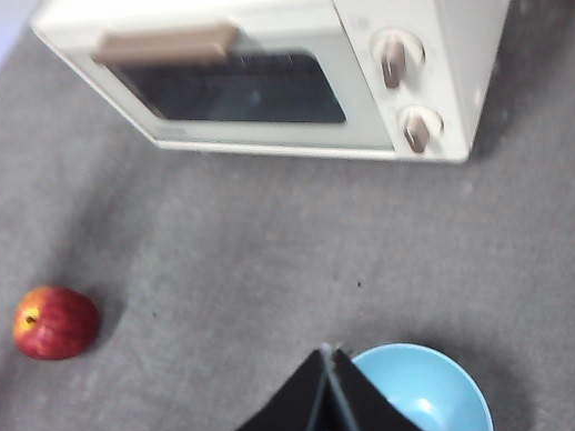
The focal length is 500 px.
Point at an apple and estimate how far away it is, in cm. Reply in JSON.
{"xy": [56, 322], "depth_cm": 48.4}
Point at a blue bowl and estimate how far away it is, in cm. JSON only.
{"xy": [432, 406], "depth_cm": 38.0}
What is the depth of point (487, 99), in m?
0.486
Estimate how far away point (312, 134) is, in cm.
47.6
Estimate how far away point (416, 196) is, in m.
0.469
